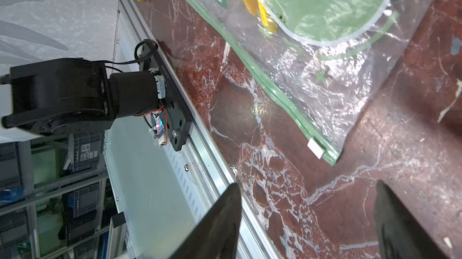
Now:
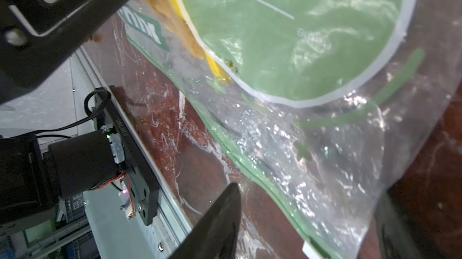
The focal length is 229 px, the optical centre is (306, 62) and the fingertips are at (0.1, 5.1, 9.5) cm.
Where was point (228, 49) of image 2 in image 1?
[280, 7]
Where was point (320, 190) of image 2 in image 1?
[327, 103]
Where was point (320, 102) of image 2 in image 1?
[337, 43]
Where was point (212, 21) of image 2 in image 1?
out of view
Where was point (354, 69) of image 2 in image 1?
[360, 23]
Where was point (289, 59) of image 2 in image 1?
[322, 15]
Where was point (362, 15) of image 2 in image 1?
out of view
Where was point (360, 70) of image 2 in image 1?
[363, 23]
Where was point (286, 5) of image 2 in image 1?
out of view
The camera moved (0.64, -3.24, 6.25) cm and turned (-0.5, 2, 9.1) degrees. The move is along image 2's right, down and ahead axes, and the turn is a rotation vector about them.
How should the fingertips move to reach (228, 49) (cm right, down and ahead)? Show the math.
In image 1: (280, 7)
Lens distortion: small, but non-square pixels can throw off triangulation
Depth ≈ 11.3 cm
Right of the camera = (x − centre x) × depth / focal length = (228 − 306) × 11.3 / 229 = -3.8 cm
Down from the camera = (y − centre y) × depth / focal length = (49 − 62) × 11.3 / 229 = -0.6 cm
From the fingertips = (right, down, depth) − fingertips = (-3.8, -0.6, 11.3) − (0.1, 5.1, 9.5) = (-3.9, -5.7, 1.8) cm
Is that point where the fingertips would close? no
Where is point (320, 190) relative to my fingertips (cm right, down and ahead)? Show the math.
In image 1: (327, 103)
Lens distortion: small
Without the rotation = (327, 103) rotated by (0.5, -2, -9.1) degrees = (325, 98)
Parallax in y = 98 − 190 = -92 px
Pixels from centre = 98 − 62 = 36 px
Depth = (focal length × move down − pixels from centre × move ahead) / parallax = (229 × (-3.24) − 36 × 6.25) / (-92) = (-741.96 − 225) / (-92) = -966.96 / (-92) = 10.5 cm
Right of the camera ≈ 0.7 cm
Down from the camera ≈ 5.5 cm
From the fingertips = (right, down, depth) − fingertips = (0.7, 5.5, 10.5) − (0.1, 5.1, 9.5) = (0.6, 0.4, 1.0) cm
Is that point where the fingertips would close? maybe
